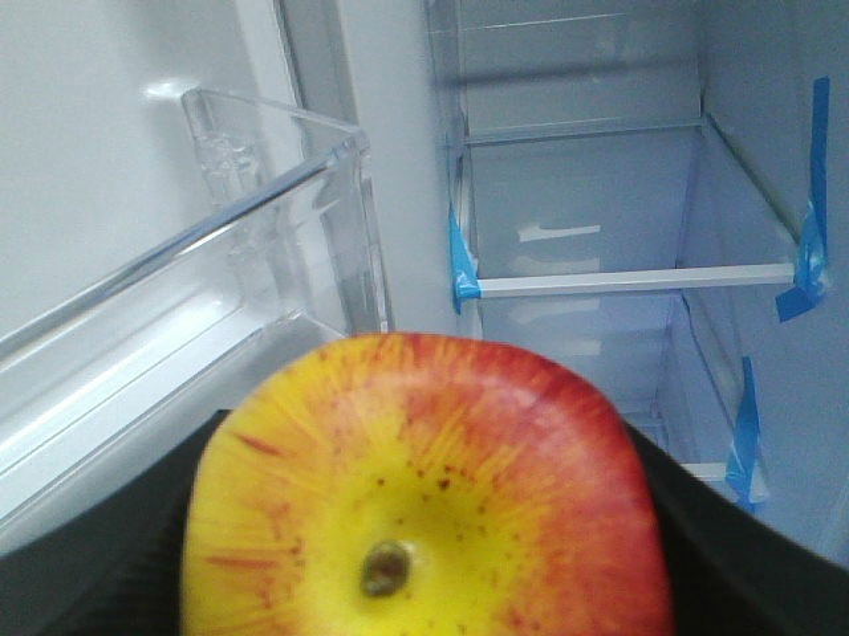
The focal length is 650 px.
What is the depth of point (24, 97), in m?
0.194
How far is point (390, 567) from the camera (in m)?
0.081
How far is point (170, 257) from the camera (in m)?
0.171
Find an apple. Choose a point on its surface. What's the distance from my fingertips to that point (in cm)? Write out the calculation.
Where the fingertips would meet: pixel (427, 460), depth ≈ 12.0 cm
Apple: pixel (425, 502), depth ≈ 8.2 cm
Forward = object depth - fingertip depth = 8.2 - 12.0 = -3.8 cm
Right of the fingertips ≈ 0.0 cm
Down from the fingertips ≈ -0.4 cm
Distance = sqrt(forward^2 + right^2 + down^2) = sqrt((-3.8)^2 + 0.0^2 + (-0.4)^2) = 3.8 cm
